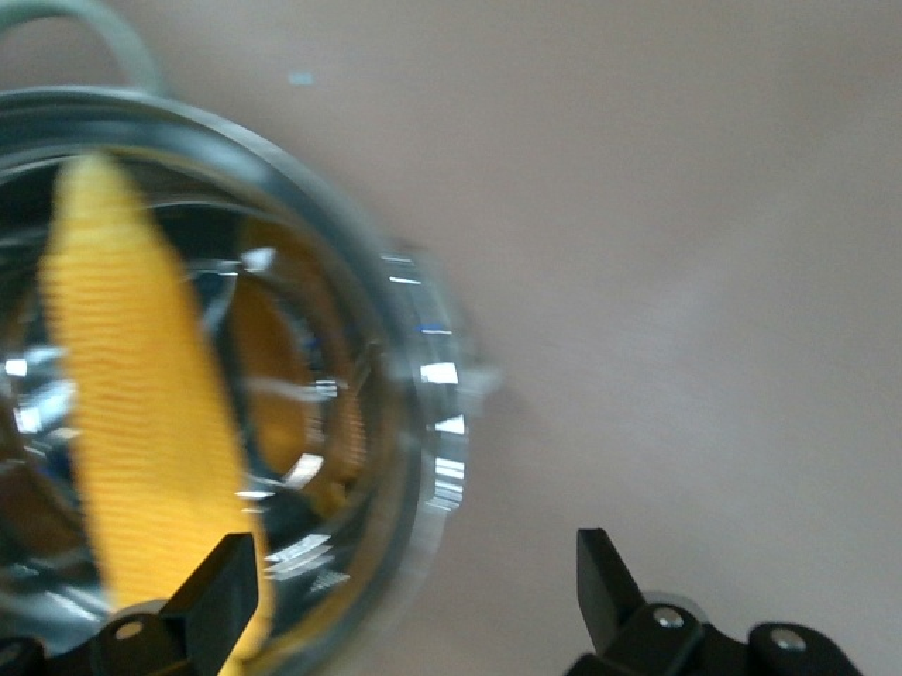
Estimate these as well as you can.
Fingertips to the corn at pixel 134,437, what's the distance, in m? Return JSON.
Answer: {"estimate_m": 0.137}
